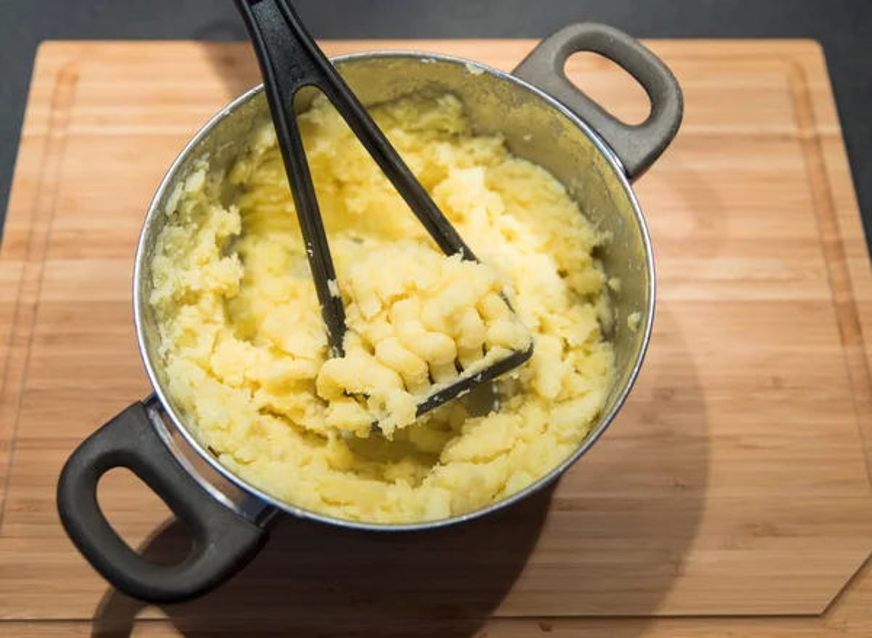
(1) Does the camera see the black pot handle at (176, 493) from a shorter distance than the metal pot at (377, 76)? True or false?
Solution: True.
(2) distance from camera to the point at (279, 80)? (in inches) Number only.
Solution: 19.1
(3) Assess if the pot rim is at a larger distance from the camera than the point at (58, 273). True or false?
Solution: False.
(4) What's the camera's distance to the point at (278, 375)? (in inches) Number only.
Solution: 19.8
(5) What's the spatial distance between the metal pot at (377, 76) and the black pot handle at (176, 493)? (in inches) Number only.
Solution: 7.8
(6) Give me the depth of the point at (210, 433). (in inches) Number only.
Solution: 18.8
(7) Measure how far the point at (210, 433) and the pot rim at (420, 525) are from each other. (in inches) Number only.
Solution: 3.7
